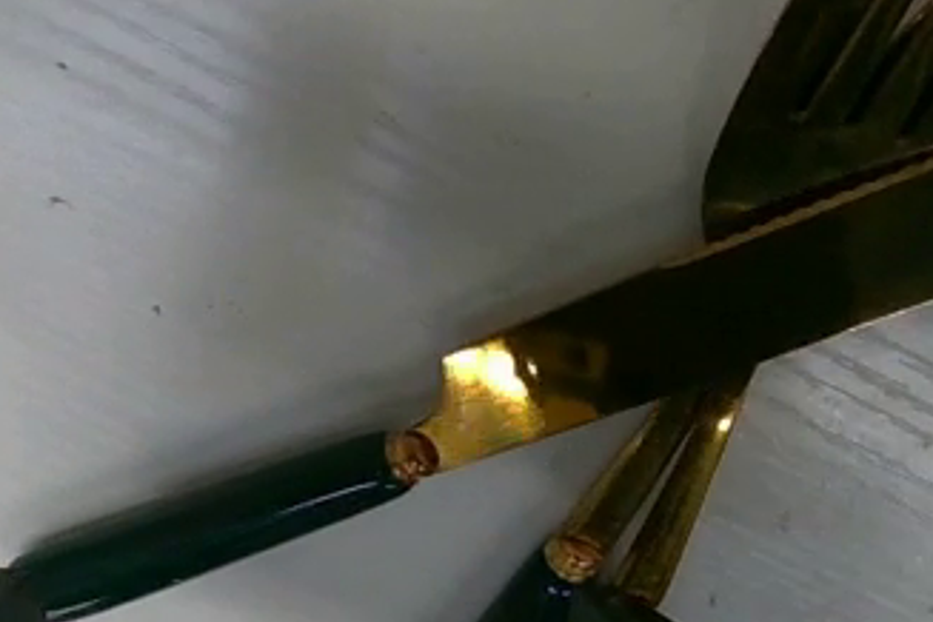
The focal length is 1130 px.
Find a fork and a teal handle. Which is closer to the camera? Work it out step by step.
Fork: at (868, 78), depth ~ 11.5 cm
Teal handle: at (141, 552), depth ~ 18.0 cm
Depths: 11.5 < 18.0
Closer to the camera: fork
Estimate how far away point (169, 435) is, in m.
0.17
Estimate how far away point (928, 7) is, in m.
0.11
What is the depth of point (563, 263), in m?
0.14
